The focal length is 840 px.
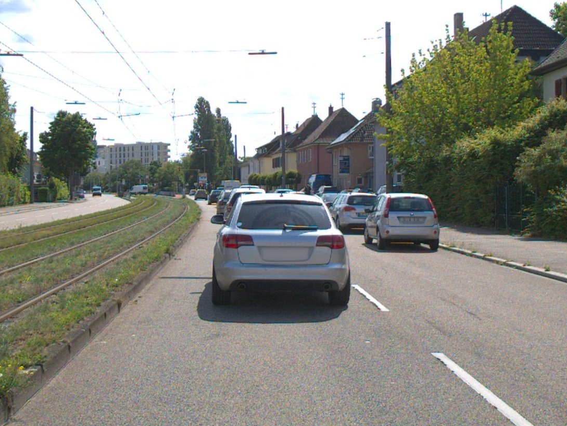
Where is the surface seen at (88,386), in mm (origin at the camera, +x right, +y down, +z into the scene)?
(-1540, 1307, 6647)

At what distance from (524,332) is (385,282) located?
502cm

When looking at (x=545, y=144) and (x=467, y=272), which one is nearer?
(x=467, y=272)

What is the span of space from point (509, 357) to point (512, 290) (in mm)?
5552

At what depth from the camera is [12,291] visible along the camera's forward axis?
11.6m

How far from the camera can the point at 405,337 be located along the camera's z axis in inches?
354

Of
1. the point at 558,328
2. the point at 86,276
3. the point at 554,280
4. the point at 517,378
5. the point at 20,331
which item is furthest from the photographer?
the point at 554,280

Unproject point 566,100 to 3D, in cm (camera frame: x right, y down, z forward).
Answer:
(1060, -399, 3160)

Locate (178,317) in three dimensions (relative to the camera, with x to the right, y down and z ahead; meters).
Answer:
(-1.28, 1.22, 10.27)

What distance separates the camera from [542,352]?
328 inches

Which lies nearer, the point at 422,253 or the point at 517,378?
the point at 517,378

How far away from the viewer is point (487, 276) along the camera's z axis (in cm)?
1560

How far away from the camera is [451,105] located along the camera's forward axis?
39.9 metres

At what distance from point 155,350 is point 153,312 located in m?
2.48

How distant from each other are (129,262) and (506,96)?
30.3 metres

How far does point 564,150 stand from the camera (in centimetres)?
2667

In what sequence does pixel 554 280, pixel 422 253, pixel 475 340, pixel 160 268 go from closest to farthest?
pixel 475 340 < pixel 554 280 < pixel 160 268 < pixel 422 253

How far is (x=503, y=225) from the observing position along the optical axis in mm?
31618

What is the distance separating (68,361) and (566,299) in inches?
313

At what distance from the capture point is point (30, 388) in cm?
607

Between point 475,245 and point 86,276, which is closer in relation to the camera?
point 86,276

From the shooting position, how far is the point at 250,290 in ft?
35.3

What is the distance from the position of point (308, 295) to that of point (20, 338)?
3914 millimetres
